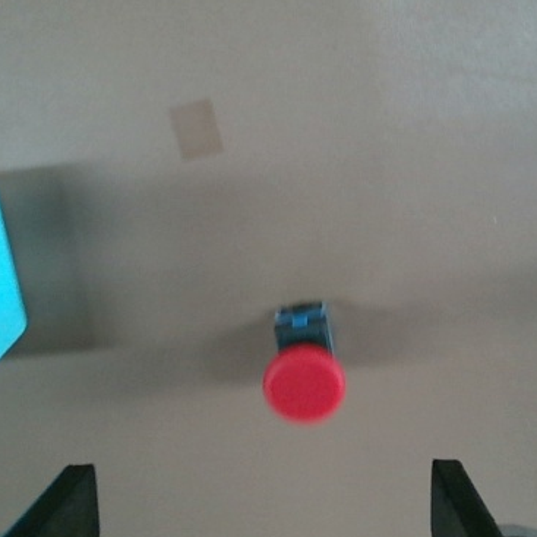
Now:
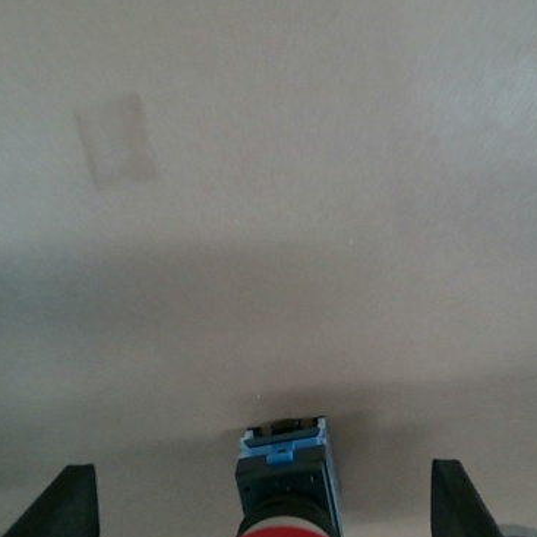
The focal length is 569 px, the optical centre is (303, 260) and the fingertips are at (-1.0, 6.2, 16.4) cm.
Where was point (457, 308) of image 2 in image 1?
[409, 235]
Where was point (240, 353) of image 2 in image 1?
[274, 262]
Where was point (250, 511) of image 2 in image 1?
[285, 348]
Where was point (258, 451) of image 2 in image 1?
[286, 320]
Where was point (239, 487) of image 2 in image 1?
[277, 336]
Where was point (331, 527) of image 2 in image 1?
[331, 357]
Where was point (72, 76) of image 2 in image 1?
[167, 87]
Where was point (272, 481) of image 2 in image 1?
[295, 336]
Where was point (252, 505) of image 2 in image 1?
[285, 346]
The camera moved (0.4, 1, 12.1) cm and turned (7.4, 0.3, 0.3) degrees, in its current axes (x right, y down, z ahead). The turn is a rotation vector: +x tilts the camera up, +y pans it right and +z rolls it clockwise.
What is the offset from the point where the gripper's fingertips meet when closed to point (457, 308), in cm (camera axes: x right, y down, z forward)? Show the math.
In image 1: (409, 235)
Lens distortion: small
With the camera's turn undone = (409, 235) rotated by (-7.4, -0.3, -0.3) degrees = (406, 308)
Disparity in x = 406 - 457 = -51 px
Pixels from centre = 406 - 303 = 103 px
Depth = (focal length · move right - pixels from centre · move ahead) / disparity = (569 · 0.4 - 103 · 12.1) / (-51) = (227.6 - 1246.3) / (-51) = -1018.7 / (-51) = 20.0 cm
Right of the camera = (x - centre x) · depth / focal length = (457 - 303) · 20.0 / 569 = 5.4 cm
Down from the camera = (y - centre y) · depth / focal length = (308 - 260) · 20.0 / 569 = 1.7 cm
Offset = (right, down, depth) - fingertips = (5.4, 1.7, 20.0) - (-1.0, 6.2, 16.4) = (6.4, -4.5, 3.6) cm
Between the fingers? no
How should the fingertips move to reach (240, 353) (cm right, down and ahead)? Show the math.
In image 1: (274, 262)
Lens distortion: small
With the camera's turn undone = (274, 262) rotated by (-7.4, -0.3, -0.3) degrees = (271, 336)
Disparity in x = 271 - 240 = 31 px
Pixels from centre = 271 - 303 = -32 px
Depth = (focal length · move right - pixels from centre · move ahead) / disparity = (569 · 0.4 - (-32) · 12.1) / 31 = (227.6 - (-387.2)) / 31 = 614.8 / 31 = 19.8 cm
Right of the camera = (x - centre x) · depth / focal length = (240 - 303) · 19.8 / 569 = -2.2 cm
Down from the camera = (y - centre y) · depth / focal length = (353 - 260) · 19.8 / 569 = 3.2 cm
Offset = (right, down, depth) - fingertips = (-2.2, 3.2, 19.8) - (-1.0, 6.2, 16.4) = (-1.2, -3.0, 3.4) cm
Between the fingers? no
